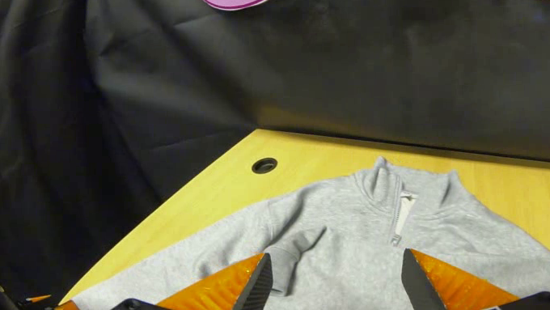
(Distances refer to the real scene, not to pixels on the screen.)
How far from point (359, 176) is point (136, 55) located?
0.630 metres

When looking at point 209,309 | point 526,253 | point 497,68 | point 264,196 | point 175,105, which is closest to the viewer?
point 209,309

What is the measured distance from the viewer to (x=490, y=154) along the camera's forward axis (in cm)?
36.5

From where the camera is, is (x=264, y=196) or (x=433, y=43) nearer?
(x=433, y=43)

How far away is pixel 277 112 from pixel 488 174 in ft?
1.508

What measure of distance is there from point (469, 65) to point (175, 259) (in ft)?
1.853

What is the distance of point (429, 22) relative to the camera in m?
0.287

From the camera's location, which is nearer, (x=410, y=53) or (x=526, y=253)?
(x=526, y=253)

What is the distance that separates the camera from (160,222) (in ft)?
1.527

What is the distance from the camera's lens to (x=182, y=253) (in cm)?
36.3

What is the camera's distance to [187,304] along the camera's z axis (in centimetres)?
9.0

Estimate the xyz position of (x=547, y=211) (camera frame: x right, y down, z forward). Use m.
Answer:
(0.403, 0.107, 0.220)

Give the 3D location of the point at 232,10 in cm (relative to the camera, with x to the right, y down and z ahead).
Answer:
(-9.8, -30.7, 42.3)

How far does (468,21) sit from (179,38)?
0.568 metres

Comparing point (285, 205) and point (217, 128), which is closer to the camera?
point (285, 205)

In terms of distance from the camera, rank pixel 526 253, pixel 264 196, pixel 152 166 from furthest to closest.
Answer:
1. pixel 152 166
2. pixel 264 196
3. pixel 526 253

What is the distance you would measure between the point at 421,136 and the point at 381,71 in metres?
0.159

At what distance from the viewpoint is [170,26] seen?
497 millimetres

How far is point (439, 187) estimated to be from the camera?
12.73 inches

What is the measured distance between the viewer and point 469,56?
11.13 inches

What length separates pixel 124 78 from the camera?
611 millimetres

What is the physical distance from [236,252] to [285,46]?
0.394 m

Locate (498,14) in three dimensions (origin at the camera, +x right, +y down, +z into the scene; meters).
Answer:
(0.300, -0.233, 0.212)
